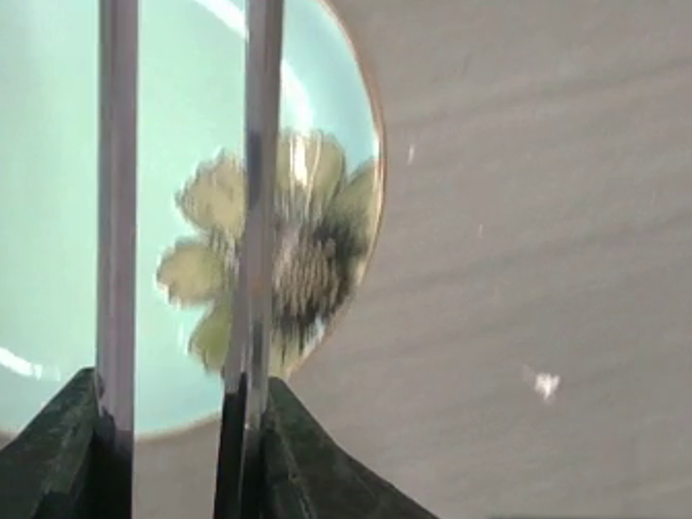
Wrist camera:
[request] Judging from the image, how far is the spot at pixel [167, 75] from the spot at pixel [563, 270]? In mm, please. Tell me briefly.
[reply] roughly 185 mm
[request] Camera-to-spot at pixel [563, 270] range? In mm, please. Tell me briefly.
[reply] 390 mm, roughly.
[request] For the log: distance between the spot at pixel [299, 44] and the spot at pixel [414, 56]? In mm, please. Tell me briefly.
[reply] approx 50 mm
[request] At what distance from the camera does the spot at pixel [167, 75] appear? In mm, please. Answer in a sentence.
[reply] Its depth is about 307 mm.
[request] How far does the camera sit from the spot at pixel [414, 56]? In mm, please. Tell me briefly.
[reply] Depth: 338 mm.
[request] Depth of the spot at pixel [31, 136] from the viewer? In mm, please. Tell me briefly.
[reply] 300 mm from the camera.
